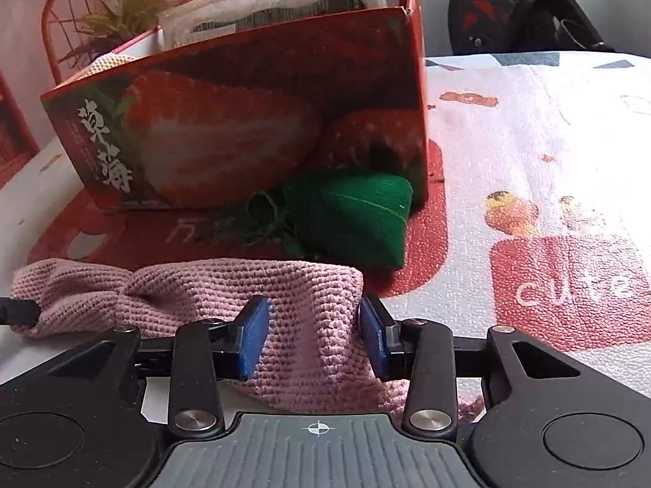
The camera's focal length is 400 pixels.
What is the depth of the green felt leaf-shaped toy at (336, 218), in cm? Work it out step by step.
Actual size ~ 6.5 cm
Opposite edges: (289, 214), (406, 224)
Size in the image = sqrt((406 - 289)**2 + (224 - 214)**2) = 117 px
Depth = focal length * actual size / size in the image = 400 * 6.5 / 117 = 22.2 cm
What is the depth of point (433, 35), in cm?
129.1
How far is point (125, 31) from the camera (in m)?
0.772
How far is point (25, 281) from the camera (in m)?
0.235
